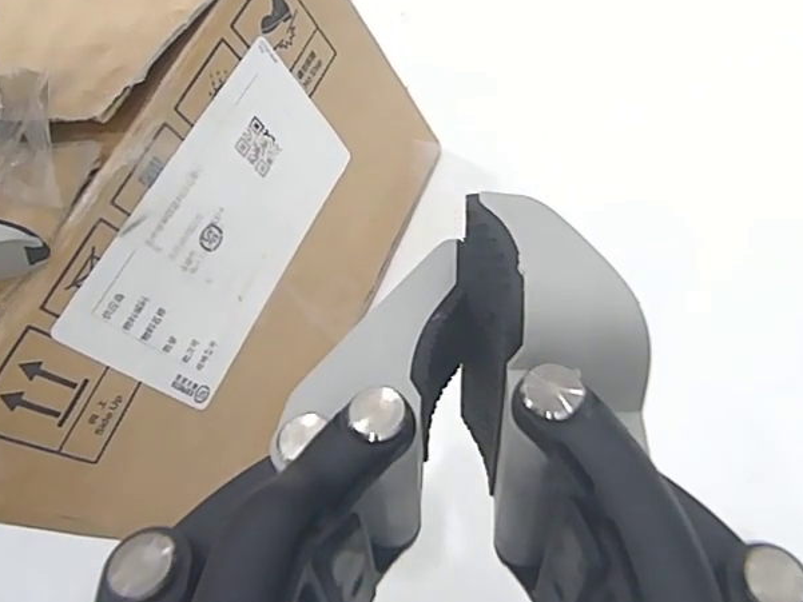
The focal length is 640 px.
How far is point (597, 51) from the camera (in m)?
0.367
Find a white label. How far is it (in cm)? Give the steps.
Location: (167, 306)
Edges: (125, 372), (309, 96)
Size in pixels = sqrt((309 - 125)^2 + (372 - 96)^2) = 332 px
True size: about 12.4 cm
Distance = focal length * true size / size in pixels = 640 * 12.4 / 332 = 23.9 cm
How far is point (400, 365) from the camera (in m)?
0.098
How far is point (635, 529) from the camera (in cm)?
7.0
